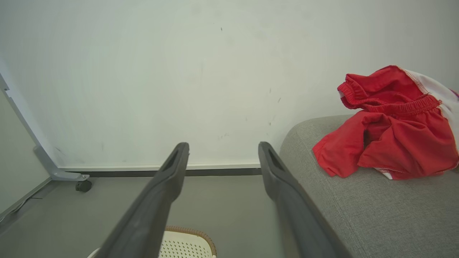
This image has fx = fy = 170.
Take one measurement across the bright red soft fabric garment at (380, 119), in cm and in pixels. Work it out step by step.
Physical span ≈ 18.5 cm
Edge pixels: (374, 72), (389, 178)
Apparent span = √((389 − 374)² + (178 − 72)²) = 107 px
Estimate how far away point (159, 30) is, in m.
0.535
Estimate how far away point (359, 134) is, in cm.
27.9
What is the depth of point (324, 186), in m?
0.315
